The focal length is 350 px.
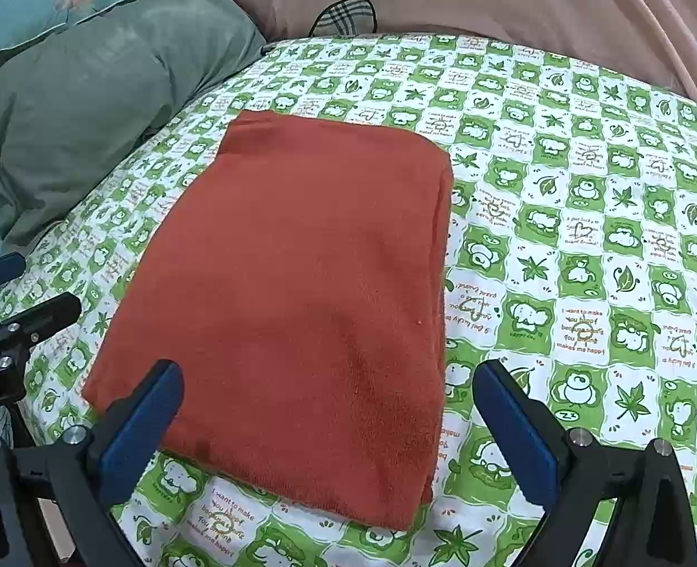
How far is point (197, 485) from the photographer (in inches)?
6.76

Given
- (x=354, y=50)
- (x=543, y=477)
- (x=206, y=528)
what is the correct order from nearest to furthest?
(x=543, y=477), (x=206, y=528), (x=354, y=50)

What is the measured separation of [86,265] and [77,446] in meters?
0.35

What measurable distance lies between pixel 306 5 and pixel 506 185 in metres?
0.45

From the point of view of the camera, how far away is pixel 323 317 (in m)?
0.19

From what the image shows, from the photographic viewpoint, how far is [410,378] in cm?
16.4

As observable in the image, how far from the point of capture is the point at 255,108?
0.41 meters

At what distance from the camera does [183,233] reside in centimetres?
24.5

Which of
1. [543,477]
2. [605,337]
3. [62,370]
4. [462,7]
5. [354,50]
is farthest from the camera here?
[354,50]

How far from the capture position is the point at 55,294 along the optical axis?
0.29 meters

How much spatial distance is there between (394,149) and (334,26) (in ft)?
1.24

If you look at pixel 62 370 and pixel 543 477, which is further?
pixel 62 370

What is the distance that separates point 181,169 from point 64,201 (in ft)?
0.70

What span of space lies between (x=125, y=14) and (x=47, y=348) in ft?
1.79

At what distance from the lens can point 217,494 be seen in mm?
168

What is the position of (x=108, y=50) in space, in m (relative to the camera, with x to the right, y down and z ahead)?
(-0.365, -0.353, 0.343)

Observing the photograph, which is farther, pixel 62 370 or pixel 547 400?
pixel 62 370

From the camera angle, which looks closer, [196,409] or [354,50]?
[196,409]

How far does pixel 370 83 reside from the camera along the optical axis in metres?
0.38

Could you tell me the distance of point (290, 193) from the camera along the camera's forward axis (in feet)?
0.82

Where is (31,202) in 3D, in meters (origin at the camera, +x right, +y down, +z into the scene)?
(-0.462, -0.111, 0.335)

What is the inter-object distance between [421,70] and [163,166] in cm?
35.7

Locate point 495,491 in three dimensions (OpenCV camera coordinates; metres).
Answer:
(0.080, 0.113, 0.150)
